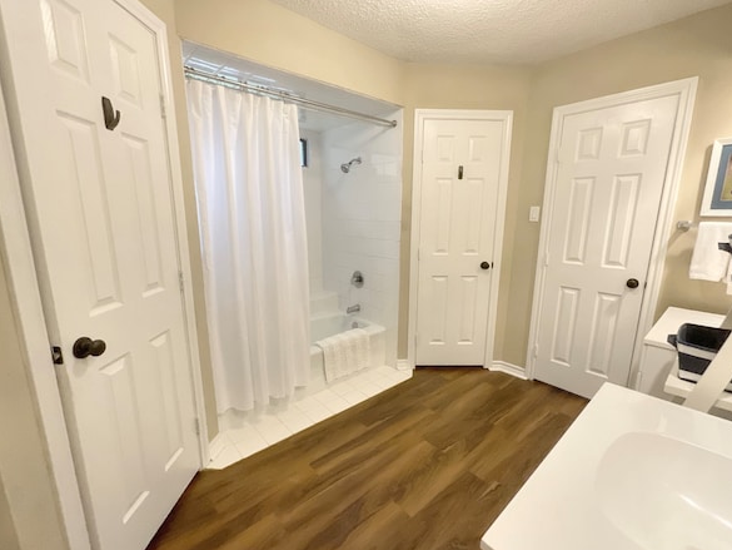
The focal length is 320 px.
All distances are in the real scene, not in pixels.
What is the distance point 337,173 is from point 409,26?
1395mm

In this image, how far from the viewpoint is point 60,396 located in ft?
3.19

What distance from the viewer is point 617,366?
2.11 m

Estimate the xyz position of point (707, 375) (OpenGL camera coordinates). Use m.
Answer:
(1.15, -0.34, -1.03)

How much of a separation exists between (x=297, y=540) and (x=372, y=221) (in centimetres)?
217

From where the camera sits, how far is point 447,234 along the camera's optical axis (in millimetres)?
2573

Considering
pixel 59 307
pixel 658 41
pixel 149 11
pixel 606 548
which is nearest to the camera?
pixel 606 548

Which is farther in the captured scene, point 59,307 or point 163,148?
point 163,148

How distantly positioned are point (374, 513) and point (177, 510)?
2.96 ft

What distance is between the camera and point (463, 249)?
2.59 metres

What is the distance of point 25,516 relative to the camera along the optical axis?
847mm

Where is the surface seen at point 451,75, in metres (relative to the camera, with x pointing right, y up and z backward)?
(0.63, 1.45, -2.36)

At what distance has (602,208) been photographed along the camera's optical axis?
208 centimetres

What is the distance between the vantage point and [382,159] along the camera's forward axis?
103 inches

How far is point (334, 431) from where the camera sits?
2.00m

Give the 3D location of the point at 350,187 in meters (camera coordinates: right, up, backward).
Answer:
(-0.13, 0.79, -2.96)

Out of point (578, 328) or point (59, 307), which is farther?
point (578, 328)

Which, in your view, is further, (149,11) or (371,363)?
(371,363)

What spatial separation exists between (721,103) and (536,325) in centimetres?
163

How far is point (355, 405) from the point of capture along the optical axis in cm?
228

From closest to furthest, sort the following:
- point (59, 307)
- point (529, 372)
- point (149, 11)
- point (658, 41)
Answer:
point (59, 307)
point (149, 11)
point (658, 41)
point (529, 372)

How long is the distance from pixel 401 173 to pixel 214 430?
2.11 m

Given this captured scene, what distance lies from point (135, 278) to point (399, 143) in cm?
194
